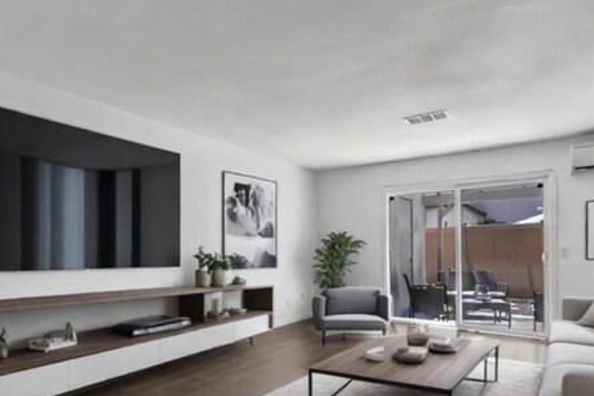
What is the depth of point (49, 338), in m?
3.232
